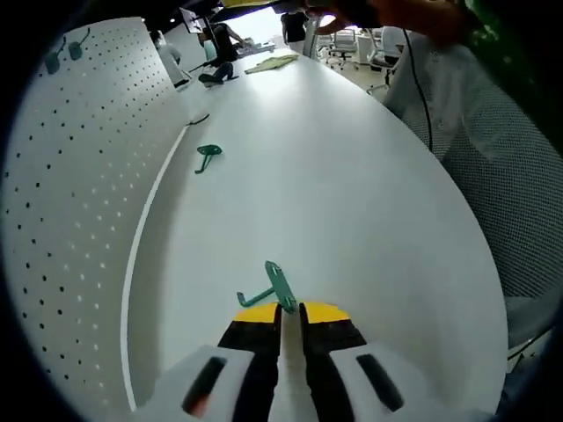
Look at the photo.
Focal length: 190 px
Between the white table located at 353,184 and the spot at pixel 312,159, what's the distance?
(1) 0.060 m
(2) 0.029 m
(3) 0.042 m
1
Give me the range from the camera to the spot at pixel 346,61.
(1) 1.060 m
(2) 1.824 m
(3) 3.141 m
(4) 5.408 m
3
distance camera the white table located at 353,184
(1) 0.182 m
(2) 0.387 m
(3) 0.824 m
1
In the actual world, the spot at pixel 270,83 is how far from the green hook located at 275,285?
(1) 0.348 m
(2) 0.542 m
2
